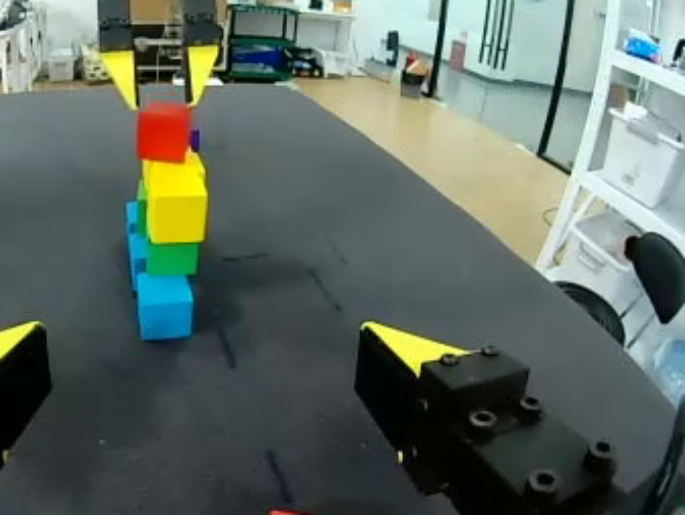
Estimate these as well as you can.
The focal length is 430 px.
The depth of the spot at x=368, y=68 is 188.9 in.
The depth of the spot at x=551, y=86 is 125.0 in.
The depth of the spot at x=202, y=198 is 8.5 in.
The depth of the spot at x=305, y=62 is 163.7 in.
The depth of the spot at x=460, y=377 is 3.0 in.
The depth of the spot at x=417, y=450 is 3.2 in.
